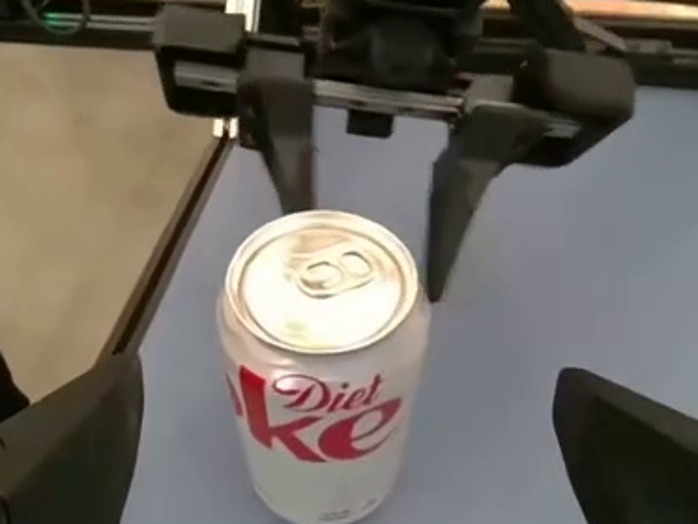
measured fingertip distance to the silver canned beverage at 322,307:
5.6 cm
